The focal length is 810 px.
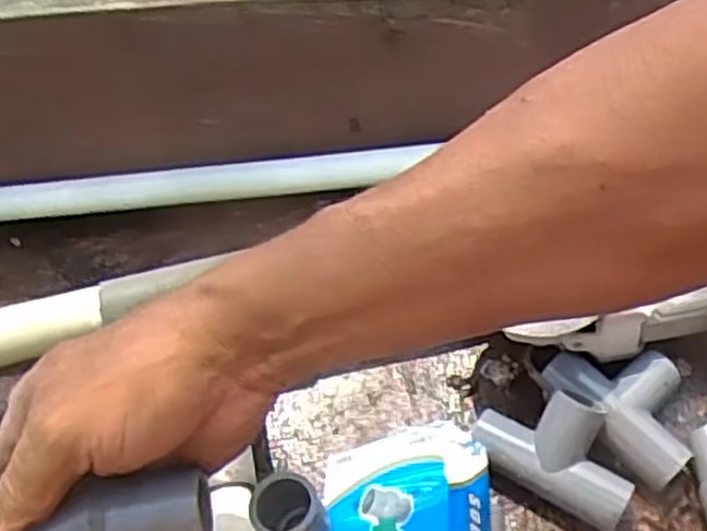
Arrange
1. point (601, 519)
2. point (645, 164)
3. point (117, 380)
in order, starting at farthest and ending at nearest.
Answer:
point (601, 519), point (117, 380), point (645, 164)

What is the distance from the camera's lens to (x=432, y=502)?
16.89 inches

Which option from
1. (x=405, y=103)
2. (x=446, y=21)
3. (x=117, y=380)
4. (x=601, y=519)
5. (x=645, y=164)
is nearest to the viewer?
(x=645, y=164)

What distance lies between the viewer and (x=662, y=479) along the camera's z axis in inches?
19.10

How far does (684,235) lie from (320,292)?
0.135 metres

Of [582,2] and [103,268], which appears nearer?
[582,2]

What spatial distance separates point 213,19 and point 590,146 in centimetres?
31.7

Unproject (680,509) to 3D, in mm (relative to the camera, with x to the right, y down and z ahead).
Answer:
(202, 151, 486)

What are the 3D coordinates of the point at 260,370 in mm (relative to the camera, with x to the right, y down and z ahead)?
(-37, 42, 325)

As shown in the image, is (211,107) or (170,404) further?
(211,107)

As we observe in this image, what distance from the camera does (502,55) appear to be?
0.543 metres

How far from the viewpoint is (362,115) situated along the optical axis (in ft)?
1.942

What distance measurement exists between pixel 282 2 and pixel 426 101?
124 mm

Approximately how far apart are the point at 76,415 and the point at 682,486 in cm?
36.7

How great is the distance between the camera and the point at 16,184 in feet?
2.080

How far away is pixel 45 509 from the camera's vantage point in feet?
1.064

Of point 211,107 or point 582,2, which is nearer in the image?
point 582,2

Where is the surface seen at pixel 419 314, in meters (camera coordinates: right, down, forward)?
(0.026, 0.019, 0.314)

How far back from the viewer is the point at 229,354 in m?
0.316

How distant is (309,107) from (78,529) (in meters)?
0.340

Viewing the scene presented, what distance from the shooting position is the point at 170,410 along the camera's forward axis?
0.311 meters

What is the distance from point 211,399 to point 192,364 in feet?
0.061

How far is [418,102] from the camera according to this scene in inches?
22.87
